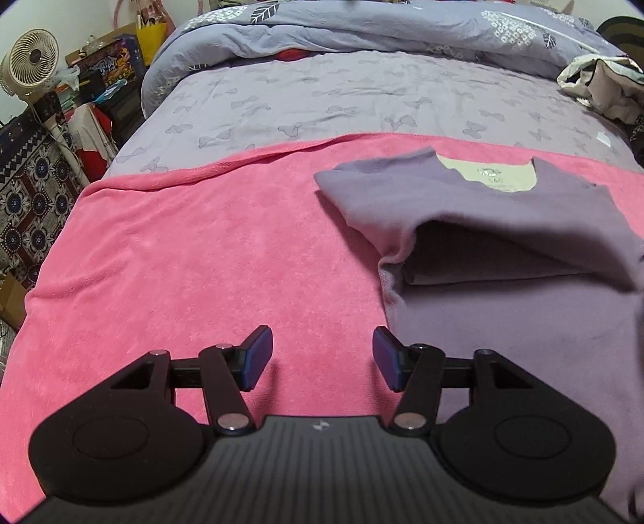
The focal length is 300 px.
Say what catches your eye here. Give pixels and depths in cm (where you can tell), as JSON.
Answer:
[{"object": "pink towel", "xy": [201, 262], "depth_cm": 24.1}, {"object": "lilac garment", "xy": [502, 322], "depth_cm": 18.3}, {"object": "fan", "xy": [29, 60]}, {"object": "bunched quilt", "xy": [362, 32], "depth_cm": 63.3}, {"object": "grey-lilac sheet", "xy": [342, 100], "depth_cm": 44.7}]

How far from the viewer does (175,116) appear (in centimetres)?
46.4

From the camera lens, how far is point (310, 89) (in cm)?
48.7

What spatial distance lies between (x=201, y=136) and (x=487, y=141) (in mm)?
423

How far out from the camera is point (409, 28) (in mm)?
614

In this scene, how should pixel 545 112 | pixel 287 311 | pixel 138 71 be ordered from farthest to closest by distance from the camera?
pixel 138 71, pixel 545 112, pixel 287 311

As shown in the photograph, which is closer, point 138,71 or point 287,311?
point 287,311

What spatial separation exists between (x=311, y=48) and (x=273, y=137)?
0.483 meters

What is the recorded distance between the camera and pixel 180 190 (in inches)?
12.15

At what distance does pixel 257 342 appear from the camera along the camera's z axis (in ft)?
0.401

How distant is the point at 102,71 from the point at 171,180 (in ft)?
5.010

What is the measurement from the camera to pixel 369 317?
0.655 feet

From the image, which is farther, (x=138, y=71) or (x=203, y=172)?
(x=138, y=71)

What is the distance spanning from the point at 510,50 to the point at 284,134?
0.815m

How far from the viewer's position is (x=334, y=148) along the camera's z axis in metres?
0.342

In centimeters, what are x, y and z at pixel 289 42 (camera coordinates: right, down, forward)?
(-8.9, -57.0, 62.7)

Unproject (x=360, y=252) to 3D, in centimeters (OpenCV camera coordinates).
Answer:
(2.9, -0.8, 23.6)

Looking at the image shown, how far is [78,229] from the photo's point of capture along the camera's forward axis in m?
0.273
